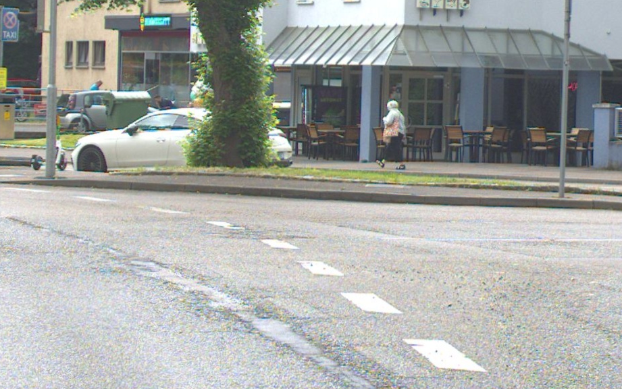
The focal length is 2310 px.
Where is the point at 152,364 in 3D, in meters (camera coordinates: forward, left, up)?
(12.34, 0.84, -0.89)

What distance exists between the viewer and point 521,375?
485 inches

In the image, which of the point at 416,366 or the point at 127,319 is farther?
the point at 127,319

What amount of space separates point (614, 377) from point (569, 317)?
345 centimetres

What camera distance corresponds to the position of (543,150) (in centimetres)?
6023

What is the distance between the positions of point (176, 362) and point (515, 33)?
45407 mm

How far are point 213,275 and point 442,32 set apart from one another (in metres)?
38.5

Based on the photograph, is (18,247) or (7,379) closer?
(7,379)

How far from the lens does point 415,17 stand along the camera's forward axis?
56.7 metres

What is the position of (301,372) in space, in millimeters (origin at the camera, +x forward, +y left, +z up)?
(12086, 47, -918)

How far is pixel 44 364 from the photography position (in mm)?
12457

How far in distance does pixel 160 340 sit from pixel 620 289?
5.66m

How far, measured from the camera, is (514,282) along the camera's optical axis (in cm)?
1846

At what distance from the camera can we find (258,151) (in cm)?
3886

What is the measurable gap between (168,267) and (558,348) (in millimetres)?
5797

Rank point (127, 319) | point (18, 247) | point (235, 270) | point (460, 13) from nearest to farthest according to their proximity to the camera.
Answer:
point (127, 319)
point (235, 270)
point (18, 247)
point (460, 13)

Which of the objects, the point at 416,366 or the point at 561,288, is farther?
the point at 561,288

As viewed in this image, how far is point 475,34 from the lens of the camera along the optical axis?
5681cm

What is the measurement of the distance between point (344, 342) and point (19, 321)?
2233 millimetres

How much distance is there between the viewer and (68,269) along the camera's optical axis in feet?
61.1

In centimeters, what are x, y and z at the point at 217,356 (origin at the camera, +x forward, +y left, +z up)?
(1292, 52, -90)

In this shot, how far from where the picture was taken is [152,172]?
3785 cm

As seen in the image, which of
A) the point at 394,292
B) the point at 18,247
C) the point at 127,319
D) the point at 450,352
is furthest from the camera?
the point at 18,247
